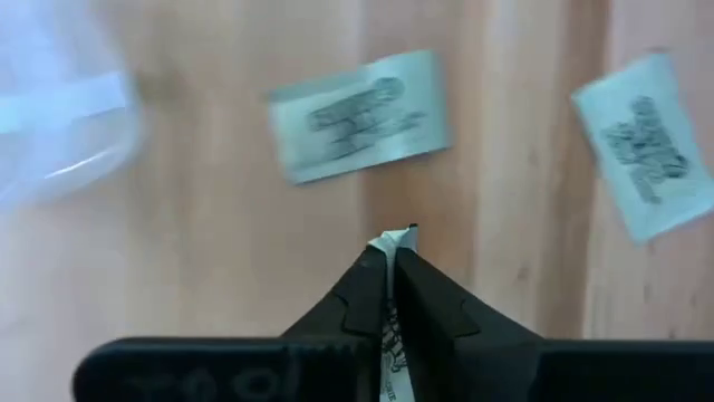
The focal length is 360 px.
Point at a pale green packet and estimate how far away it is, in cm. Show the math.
Position in the image: (360, 118)
Edge pixels: (276, 136), (442, 96)
Apparent span = sqrt((442 - 276)^2 + (136 - 96)^2) = 171 px
Physical span: about 6.7 cm
Depth = focal length * physical span / apparent span = 360 * 6.7 / 171 = 14.1 cm
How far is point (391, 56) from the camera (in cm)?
13.8
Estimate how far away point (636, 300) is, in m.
0.148
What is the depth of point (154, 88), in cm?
14.0
